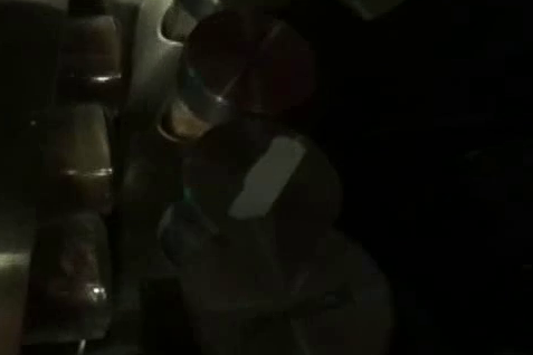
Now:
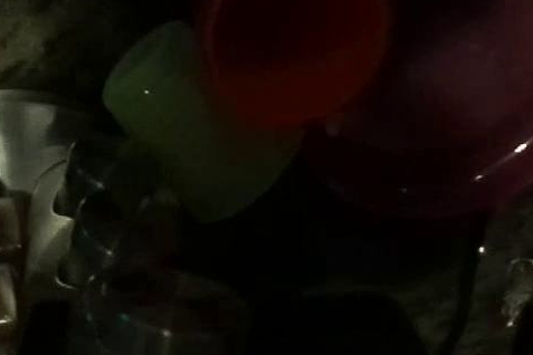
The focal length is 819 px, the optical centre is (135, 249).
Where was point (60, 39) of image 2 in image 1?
out of view
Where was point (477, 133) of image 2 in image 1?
out of view
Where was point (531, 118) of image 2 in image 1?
out of view
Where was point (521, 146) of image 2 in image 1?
out of view
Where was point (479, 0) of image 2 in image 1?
out of view
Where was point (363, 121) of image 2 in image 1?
out of view
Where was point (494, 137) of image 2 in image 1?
out of view
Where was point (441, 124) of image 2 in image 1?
out of view
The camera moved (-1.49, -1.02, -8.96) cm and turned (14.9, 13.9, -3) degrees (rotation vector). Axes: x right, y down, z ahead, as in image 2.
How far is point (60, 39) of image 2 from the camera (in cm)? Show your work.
In image 1: out of view, so can't triangulate
Depth ≈ 43.0 cm
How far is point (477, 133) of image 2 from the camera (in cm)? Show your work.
In image 1: out of view, so can't triangulate
Depth ≈ 47.7 cm
